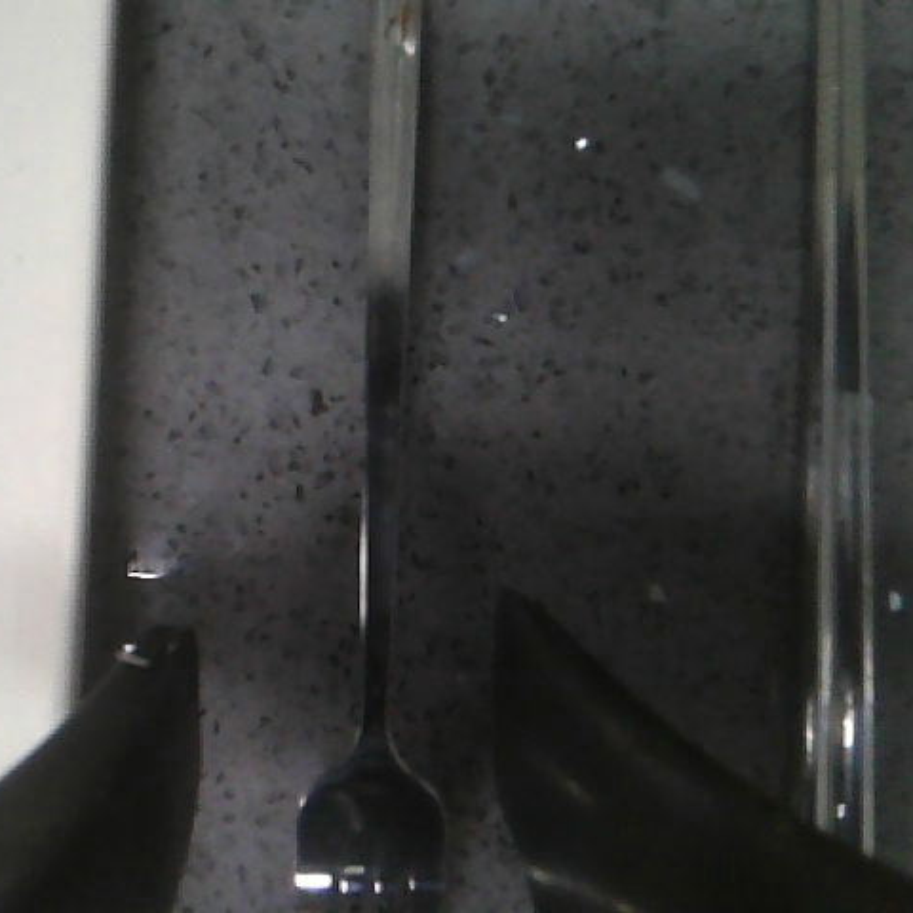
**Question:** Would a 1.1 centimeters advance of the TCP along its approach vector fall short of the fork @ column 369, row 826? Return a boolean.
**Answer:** True

